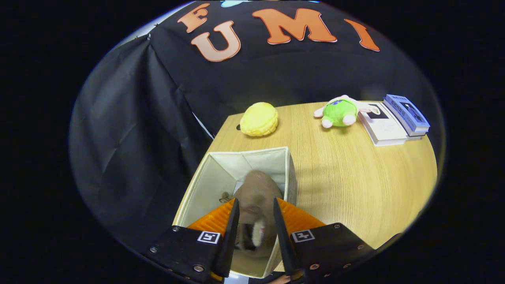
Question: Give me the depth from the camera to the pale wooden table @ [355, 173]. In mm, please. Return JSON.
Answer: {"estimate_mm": 284}

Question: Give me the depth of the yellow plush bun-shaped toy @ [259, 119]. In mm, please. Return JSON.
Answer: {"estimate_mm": 464}

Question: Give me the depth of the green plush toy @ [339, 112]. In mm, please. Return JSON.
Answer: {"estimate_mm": 346}

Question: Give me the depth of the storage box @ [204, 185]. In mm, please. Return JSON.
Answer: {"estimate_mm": 263}

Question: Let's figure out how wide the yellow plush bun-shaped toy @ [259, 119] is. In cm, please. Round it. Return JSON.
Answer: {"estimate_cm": 15}

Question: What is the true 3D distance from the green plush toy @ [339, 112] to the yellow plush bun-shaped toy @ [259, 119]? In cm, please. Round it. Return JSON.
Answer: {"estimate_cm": 29}

